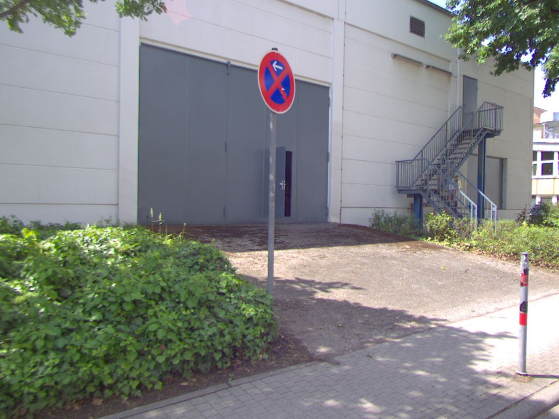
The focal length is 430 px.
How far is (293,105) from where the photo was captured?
4.29 m

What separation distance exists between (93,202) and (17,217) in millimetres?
1423

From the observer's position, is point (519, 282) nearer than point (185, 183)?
Yes

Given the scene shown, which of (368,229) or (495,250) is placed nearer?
(495,250)

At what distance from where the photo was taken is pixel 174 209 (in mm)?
10592

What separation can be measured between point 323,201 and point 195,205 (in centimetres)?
415

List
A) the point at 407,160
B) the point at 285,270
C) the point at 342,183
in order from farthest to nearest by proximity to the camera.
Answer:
the point at 407,160 > the point at 342,183 > the point at 285,270

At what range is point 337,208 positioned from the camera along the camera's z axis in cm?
1340

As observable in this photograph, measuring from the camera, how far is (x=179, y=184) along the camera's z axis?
10678mm

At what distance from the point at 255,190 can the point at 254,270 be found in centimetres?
550

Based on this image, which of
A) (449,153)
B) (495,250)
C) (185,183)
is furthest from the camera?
(449,153)

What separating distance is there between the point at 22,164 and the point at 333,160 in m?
8.18

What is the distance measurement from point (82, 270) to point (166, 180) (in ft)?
21.8

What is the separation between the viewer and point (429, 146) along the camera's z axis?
52.2ft

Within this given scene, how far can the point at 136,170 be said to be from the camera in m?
9.99

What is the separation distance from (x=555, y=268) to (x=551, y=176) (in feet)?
91.0

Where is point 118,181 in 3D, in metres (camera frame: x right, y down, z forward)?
(-3.64, -0.62, 9.82)

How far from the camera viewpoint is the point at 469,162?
56.4ft

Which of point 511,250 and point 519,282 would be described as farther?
point 511,250

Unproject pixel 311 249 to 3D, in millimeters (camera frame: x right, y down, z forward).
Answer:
(631, 754, 8358)

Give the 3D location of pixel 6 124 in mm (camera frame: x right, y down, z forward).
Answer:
(-5385, -1610, 8687)

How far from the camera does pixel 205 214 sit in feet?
36.4

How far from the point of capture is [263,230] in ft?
33.3
